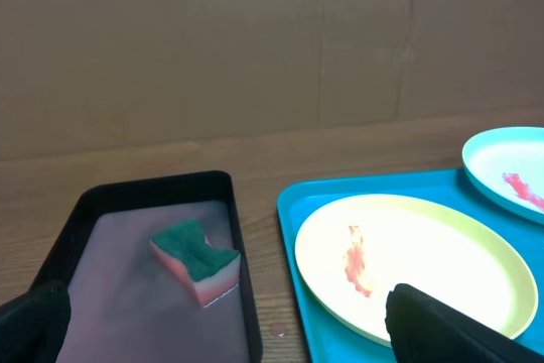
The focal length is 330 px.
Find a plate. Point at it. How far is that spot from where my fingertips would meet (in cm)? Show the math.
Where the fingertips would meet: at (225, 298), depth ≈ 9.5 cm
Plate: at (430, 248), depth ≈ 31.4 cm
Ahead = object depth - fingertip depth = 31.4 - 9.5 = 21.9 cm
Right of the fingertips ≈ 19.6 cm
Down from the fingertips ≈ 3.0 cm
Total distance = sqrt(ahead^2 + right^2 + down^2) = sqrt(21.9^2 + 19.6^2 + 3.0^2) = 29.5 cm
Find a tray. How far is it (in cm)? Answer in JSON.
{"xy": [443, 187], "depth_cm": 40.2}
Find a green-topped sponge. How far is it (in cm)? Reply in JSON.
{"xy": [204, 266], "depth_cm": 29.3}
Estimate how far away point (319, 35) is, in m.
0.53
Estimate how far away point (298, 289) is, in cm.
27.6
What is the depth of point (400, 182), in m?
0.41
